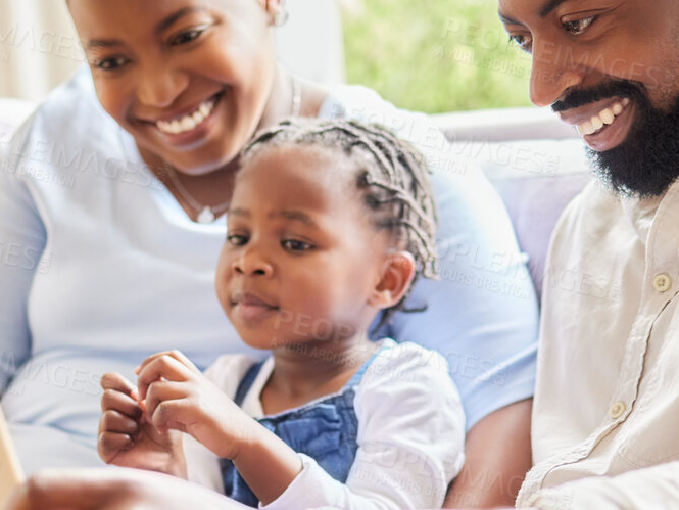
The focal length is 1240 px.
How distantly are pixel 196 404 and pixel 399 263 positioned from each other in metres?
0.35

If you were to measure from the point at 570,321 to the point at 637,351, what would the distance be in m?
0.16

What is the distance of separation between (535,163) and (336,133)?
31 centimetres

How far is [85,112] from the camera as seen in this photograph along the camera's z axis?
1751 mm

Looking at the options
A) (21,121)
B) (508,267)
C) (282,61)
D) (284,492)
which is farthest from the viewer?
(282,61)

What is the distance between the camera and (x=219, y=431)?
1168mm

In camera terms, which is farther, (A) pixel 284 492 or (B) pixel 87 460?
(B) pixel 87 460

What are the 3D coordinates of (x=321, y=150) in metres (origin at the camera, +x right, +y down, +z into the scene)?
(-0.02, -0.12, 1.42)

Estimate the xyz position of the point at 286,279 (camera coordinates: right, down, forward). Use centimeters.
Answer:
(-6, 3, 136)

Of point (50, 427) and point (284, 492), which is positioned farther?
point (50, 427)

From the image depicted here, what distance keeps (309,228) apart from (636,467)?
52 cm

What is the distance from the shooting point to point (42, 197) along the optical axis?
1.68 meters

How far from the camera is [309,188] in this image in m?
1.39

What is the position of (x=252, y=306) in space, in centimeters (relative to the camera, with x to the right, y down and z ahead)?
(-9, 6, 137)

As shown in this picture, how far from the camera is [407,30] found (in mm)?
3077

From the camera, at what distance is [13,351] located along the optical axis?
5.70ft

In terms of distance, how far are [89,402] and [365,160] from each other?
469mm

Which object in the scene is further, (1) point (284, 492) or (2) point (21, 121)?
(2) point (21, 121)

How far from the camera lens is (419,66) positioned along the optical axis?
3074mm

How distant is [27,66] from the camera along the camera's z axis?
103 inches

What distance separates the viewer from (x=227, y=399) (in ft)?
4.22

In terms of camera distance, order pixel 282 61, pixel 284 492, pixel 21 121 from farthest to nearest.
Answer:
pixel 282 61
pixel 21 121
pixel 284 492

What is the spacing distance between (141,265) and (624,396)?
2.47 feet
